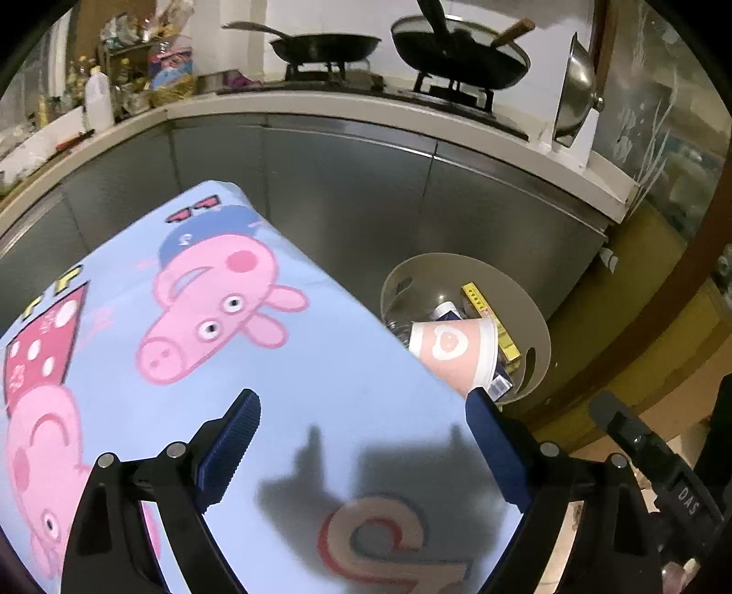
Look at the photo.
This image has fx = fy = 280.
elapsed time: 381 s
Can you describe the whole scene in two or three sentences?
It's a wide-angle kitchen view with a blue cloth printed with pink cartoon pigs in the foreground and black gripper jaws at the bottom. Past the cloth is a round greyish bin with a paper cup and small boxes in it. Along the back, a counter with dark grey cabinet fronts holds two pans on a stove, with bottles and bags to the left.
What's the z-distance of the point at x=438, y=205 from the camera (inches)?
Maybe 19.2 inches.
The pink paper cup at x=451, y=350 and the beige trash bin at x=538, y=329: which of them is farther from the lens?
The beige trash bin.
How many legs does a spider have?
Eight legs
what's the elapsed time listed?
The elapsed time is 381 s.
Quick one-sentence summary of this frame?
A two-jawed gripper is over a light blue cartoon-pig tablecloth in a kitchen, with a round bin of items and a stove counter beyond it.
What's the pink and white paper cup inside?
It's in the round greyish-beige bin.
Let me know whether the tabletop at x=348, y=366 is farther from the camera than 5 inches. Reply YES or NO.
YES
